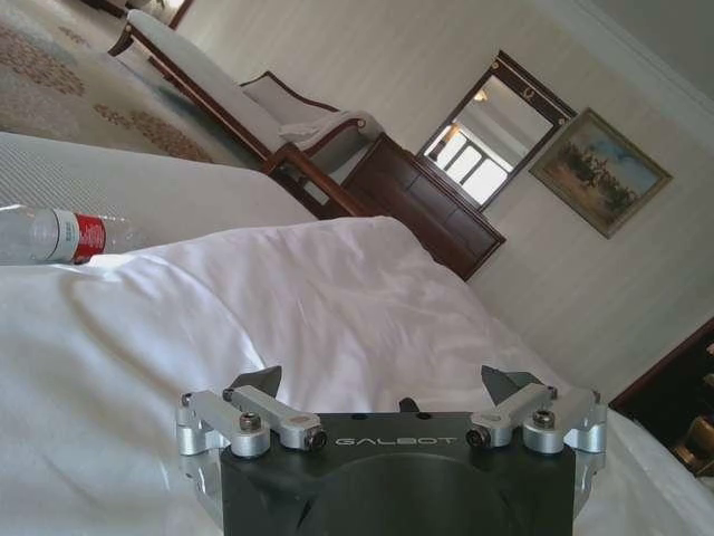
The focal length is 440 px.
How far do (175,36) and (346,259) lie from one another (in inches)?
135.20

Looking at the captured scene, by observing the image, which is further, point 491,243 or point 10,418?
point 491,243

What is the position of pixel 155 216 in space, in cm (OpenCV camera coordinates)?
(-38.8, -11.0, 83.3)

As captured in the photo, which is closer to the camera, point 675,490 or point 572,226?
point 675,490

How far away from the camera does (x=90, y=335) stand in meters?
0.25

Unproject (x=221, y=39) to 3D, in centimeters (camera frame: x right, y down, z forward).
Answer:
(-118.9, -201.6, 376.0)

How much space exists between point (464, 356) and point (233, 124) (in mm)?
2754

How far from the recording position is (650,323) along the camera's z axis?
339.5cm

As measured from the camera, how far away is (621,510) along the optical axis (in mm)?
758

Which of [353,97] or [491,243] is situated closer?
[491,243]

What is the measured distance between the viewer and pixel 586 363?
11.614 ft

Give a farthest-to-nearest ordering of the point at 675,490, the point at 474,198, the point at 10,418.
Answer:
the point at 474,198 → the point at 675,490 → the point at 10,418

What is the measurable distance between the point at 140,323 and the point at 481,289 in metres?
3.54

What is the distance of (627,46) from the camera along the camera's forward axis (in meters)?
3.15

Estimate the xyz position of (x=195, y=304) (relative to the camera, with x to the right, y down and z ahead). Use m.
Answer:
(-0.123, 0.023, 0.330)

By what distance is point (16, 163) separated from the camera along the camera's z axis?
2.183 ft

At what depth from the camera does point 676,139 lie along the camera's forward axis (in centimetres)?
318.1

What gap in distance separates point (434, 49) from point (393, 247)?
2.80 meters

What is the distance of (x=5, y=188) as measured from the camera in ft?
1.97

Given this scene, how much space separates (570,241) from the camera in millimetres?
3439

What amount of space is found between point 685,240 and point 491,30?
84.74 inches

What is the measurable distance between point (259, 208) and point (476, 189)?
2.56 meters

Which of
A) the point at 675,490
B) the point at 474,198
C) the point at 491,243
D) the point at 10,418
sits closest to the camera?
the point at 10,418
